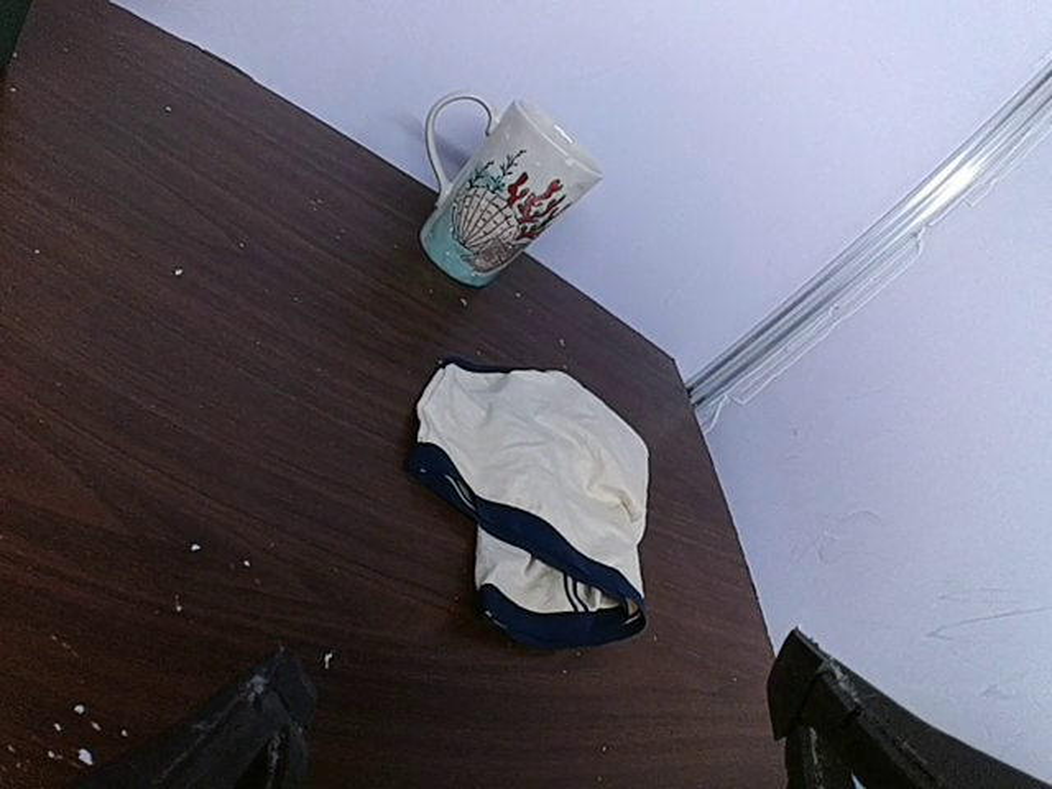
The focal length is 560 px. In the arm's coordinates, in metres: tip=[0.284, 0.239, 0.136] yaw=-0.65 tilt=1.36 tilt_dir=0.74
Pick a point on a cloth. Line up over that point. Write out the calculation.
Cloth: pixel (520, 447)
Spot straight below the gripper: (314, 767)
Gap right in the image ≈ 0.076 m
Gap up in the image ≈ 0.199 m
Image right, in the arm's axes = (cos(yaw), sin(yaw)) = (cos(-0.65), sin(-0.65)) = (0.796, -0.605)
Image up, in the arm's axes = (-sin(yaw), cos(yaw)) = (0.605, 0.796)
Move = gap right · image right + gap up · image up = 0.076 · (0.796, -0.605) + 0.199 · (0.605, 0.796) = (0.181, 0.112) m
New position = tip + move = (0.284, 0.239) + (0.181, 0.112) = (0.465, 0.351) m
Length of the move = √(0.181² + 0.112²) = 0.213 m
Lined up already (within 0.02 m)? 0.213 ≥ 0.02, so no
